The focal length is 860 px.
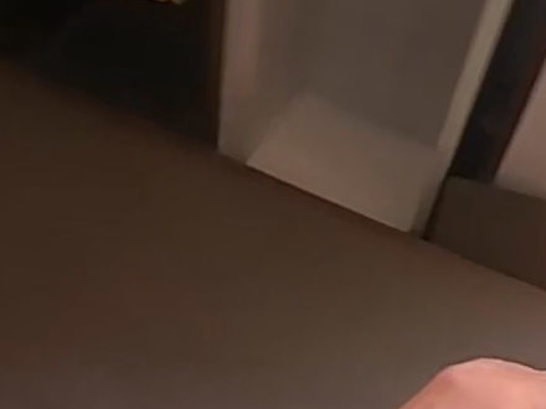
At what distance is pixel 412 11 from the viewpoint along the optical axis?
4.011ft

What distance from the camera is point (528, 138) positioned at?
101.2 cm

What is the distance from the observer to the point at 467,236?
114.2 centimetres

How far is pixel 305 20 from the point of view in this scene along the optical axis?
121.0 centimetres

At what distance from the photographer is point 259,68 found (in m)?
1.234

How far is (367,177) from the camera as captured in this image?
1.362 metres

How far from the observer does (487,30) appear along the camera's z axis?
95.4cm

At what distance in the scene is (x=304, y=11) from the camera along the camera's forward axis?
120.1 centimetres

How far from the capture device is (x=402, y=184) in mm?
1364

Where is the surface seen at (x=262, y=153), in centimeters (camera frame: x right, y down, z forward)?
(-1.2, -8.0, 132.9)

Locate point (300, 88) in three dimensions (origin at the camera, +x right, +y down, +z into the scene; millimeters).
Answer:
(45, -173, 1280)
